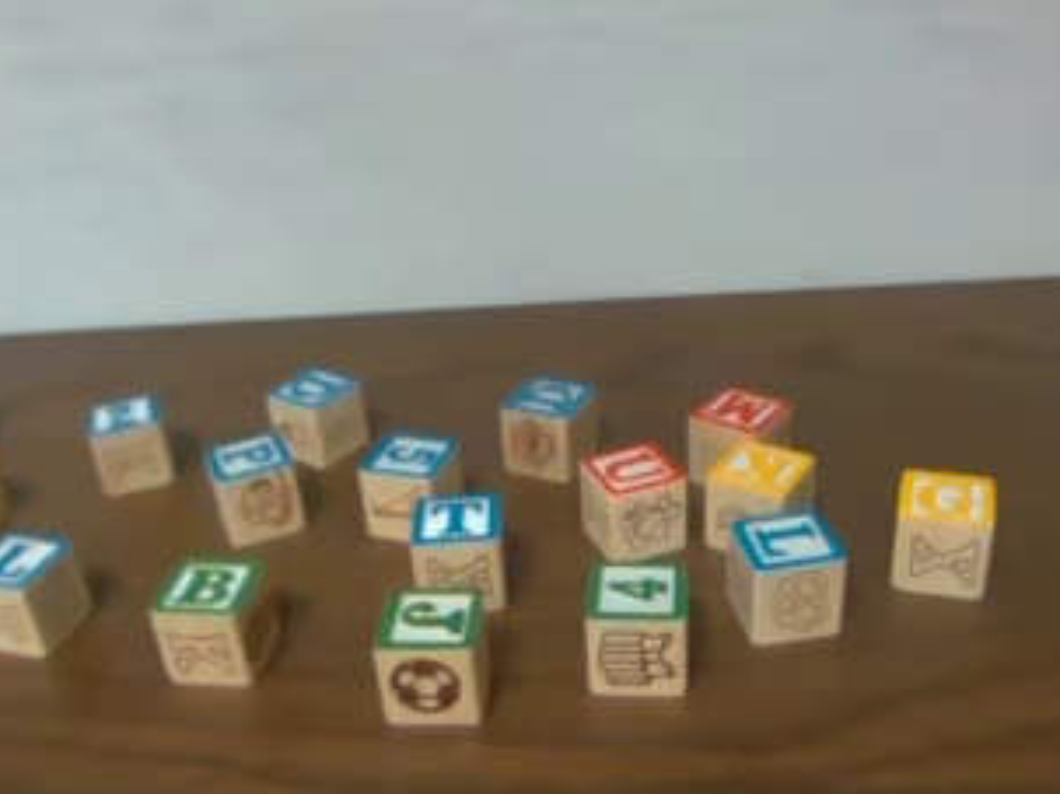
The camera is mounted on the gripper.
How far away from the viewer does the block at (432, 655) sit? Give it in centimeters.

Around 33.5 centimeters

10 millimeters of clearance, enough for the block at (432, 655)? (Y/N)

N

